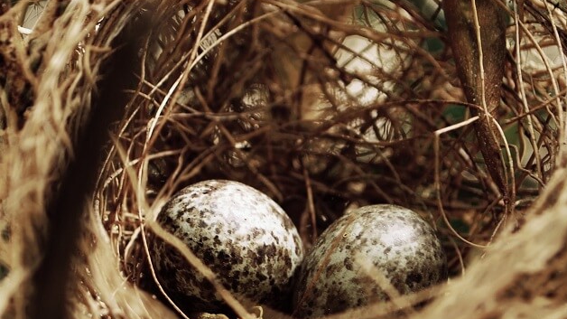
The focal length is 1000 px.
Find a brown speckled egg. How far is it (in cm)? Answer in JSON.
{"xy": [376, 247], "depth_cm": 12.3}
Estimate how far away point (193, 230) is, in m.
0.126
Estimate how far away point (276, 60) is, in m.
0.162
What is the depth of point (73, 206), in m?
0.089
